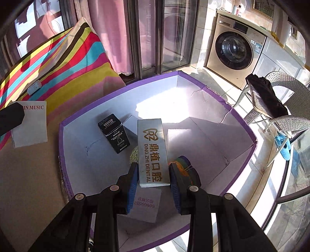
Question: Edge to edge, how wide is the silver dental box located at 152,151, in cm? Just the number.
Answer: 2.9

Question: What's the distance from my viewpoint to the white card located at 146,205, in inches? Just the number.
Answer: 7.2

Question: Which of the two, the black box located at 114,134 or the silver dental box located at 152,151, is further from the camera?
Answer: black box

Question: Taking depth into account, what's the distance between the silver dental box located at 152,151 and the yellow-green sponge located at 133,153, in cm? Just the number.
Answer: 11.4

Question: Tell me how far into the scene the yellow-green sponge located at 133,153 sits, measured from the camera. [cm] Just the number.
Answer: 22.7

